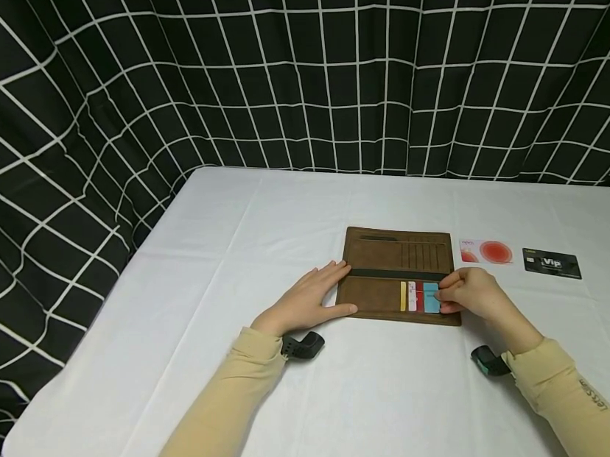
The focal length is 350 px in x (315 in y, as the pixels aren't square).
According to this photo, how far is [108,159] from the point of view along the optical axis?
63.5 centimetres

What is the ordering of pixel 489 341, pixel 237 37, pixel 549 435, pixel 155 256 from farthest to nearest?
pixel 155 256 > pixel 237 37 > pixel 489 341 > pixel 549 435

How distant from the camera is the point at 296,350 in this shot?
1.528 ft

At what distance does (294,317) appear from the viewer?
48.0cm

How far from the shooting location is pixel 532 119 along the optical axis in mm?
567

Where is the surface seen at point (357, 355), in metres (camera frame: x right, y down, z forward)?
(0.073, 0.192, 0.481)

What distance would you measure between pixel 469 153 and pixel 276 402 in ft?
1.889

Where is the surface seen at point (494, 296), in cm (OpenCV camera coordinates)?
(23.7, 9.4, 41.6)

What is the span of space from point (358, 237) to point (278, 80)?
336mm

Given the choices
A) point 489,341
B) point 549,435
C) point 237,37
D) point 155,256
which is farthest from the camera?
point 155,256

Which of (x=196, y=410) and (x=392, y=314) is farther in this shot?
(x=392, y=314)

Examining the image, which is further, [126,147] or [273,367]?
[126,147]

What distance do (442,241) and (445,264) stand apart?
57 mm

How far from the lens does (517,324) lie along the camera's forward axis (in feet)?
1.255

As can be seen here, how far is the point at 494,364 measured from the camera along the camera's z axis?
41.6 cm

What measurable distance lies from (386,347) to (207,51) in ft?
1.909

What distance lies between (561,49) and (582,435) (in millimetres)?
552

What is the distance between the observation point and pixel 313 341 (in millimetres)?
475

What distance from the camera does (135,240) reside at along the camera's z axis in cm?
71.1

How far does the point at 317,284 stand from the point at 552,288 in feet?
1.205

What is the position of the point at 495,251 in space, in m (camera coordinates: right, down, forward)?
(0.325, 0.044, 0.566)

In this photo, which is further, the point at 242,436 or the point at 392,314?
the point at 392,314

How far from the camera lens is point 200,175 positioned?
2.583ft
